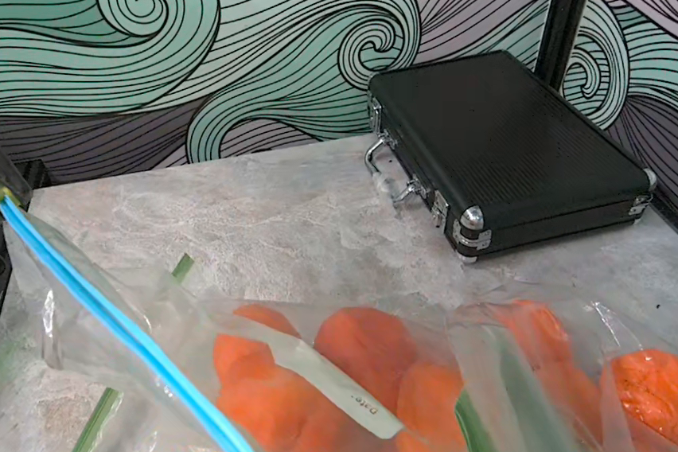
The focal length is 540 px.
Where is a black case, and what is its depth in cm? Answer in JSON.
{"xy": [515, 170], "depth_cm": 56.3}
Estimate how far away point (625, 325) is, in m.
0.490
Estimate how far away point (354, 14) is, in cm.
70.9
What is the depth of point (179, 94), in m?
0.726
